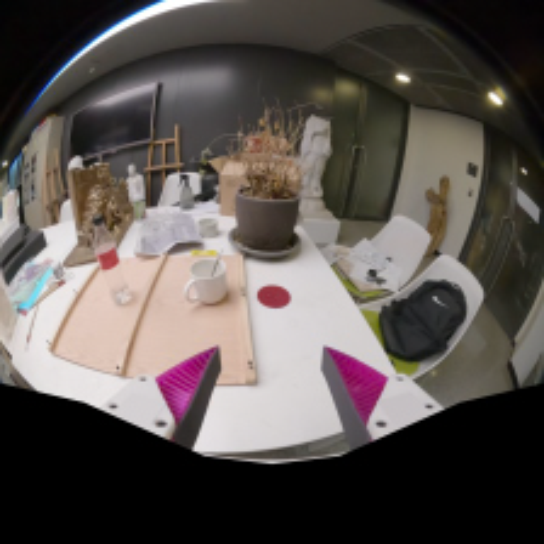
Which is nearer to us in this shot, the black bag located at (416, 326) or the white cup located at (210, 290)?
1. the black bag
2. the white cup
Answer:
2
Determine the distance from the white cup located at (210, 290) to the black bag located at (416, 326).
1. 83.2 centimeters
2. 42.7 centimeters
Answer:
1
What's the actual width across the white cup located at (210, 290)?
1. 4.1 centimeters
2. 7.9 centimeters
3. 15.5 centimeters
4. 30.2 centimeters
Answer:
2
